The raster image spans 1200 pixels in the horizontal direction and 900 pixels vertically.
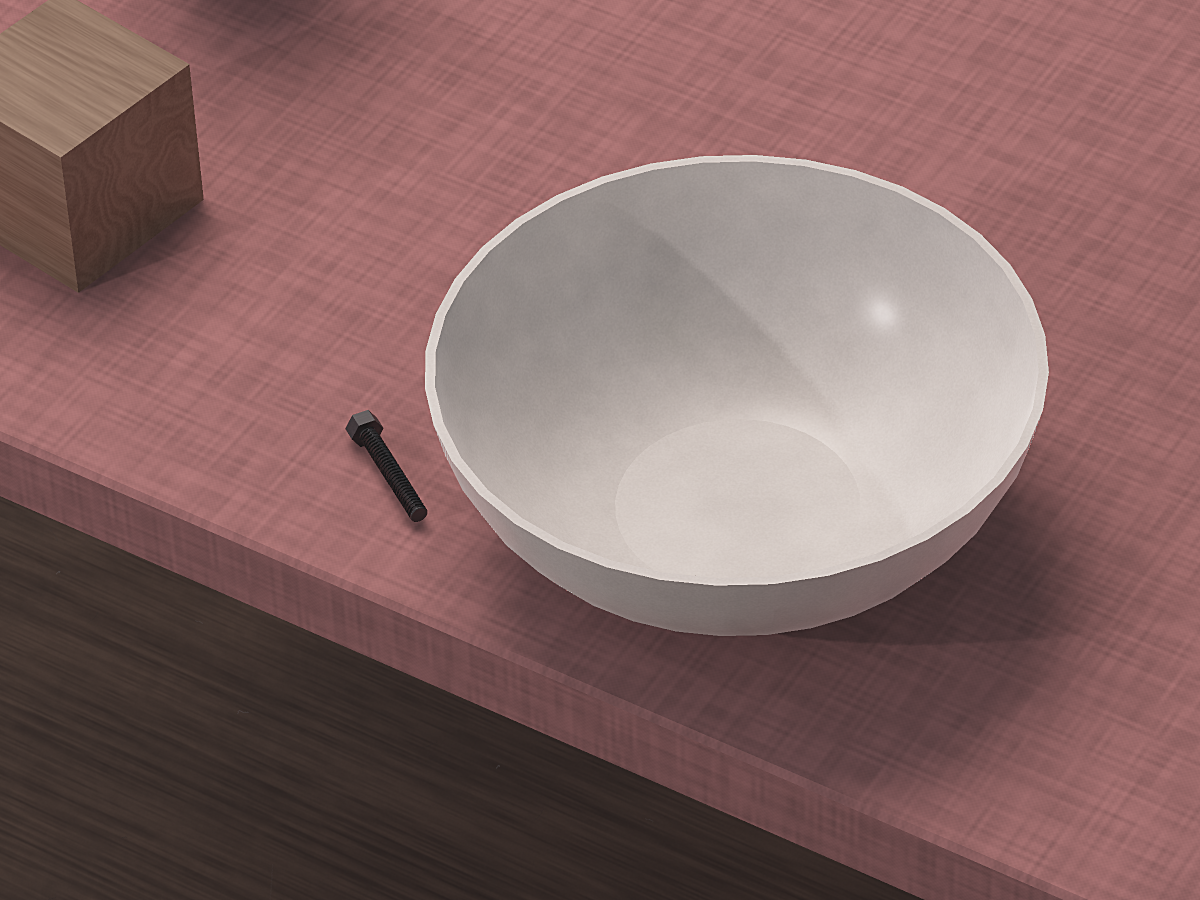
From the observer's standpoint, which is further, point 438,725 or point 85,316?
point 438,725

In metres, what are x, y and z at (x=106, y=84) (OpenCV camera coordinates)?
(-0.156, -0.116, 1.680)

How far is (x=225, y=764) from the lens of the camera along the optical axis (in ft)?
8.069

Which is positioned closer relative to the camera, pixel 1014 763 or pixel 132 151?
pixel 1014 763

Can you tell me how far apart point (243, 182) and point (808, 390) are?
0.696 feet

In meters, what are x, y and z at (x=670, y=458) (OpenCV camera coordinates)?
(0.022, 0.003, 1.630)

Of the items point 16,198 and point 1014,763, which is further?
point 16,198

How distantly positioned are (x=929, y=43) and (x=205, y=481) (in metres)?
0.306

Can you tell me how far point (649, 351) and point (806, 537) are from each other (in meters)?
0.086

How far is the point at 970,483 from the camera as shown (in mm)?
1590

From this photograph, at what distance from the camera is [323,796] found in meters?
2.444

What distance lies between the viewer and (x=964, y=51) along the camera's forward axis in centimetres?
176.9

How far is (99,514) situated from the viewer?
1.648 metres

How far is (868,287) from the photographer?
1640 mm

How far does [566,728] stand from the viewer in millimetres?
1585

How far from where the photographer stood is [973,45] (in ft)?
5.811

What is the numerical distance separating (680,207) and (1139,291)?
0.154 m
